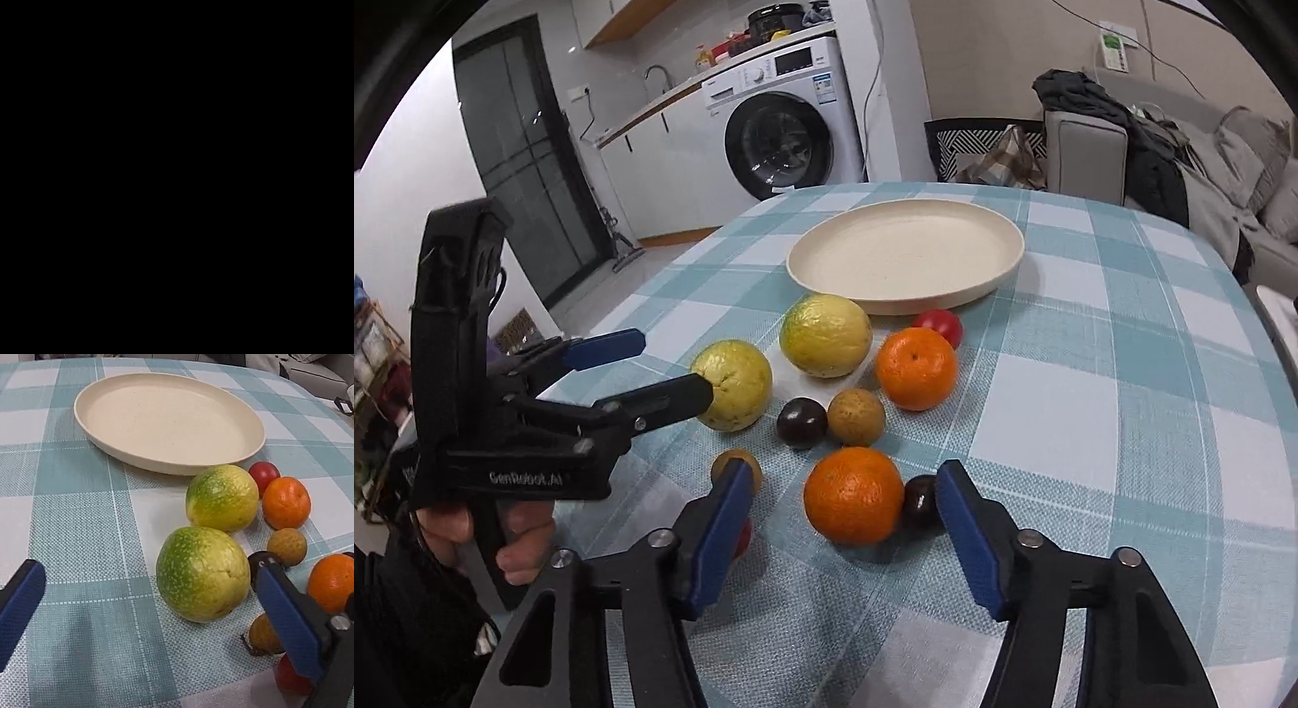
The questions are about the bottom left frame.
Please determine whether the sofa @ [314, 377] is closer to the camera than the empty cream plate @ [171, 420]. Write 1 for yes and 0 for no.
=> 0
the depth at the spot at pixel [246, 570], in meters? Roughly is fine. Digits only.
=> 0.13
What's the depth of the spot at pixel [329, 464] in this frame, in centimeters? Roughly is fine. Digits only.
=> 30
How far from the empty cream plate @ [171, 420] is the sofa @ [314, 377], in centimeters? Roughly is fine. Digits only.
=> 122
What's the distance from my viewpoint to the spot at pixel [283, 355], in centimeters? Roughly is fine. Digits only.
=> 102
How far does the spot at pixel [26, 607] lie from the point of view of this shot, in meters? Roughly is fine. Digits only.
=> 0.09
